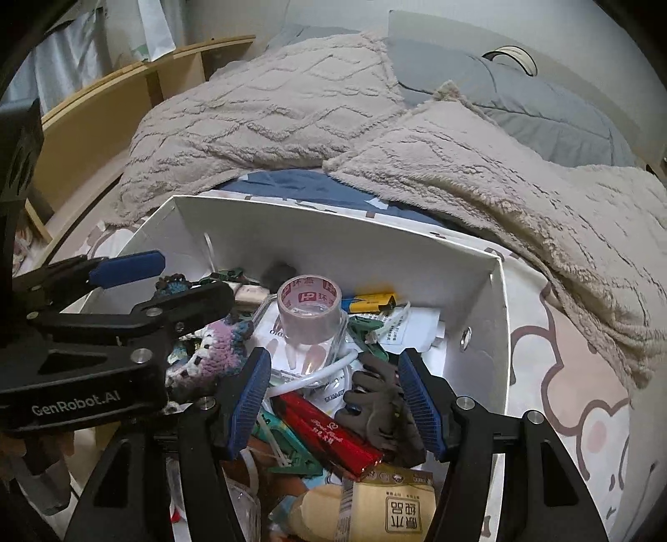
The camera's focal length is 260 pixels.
The point at 235,235 is at a depth of 23.3 centimetres.
The picture puts the point at 136,159 at a depth of 33.0 centimetres.
The Euclidean distance from the point at 235,235 to the point at 161,189 measures 27.1 centimetres.
From the viewpoint of this photo, the point at 255,406 is 9.0 centimetres away.
The z-distance from the camera to the point at 347,441 is 12.3 centimetres.
In this photo, of the point at 212,131 and the point at 372,304, the one closer to the camera is the point at 372,304.
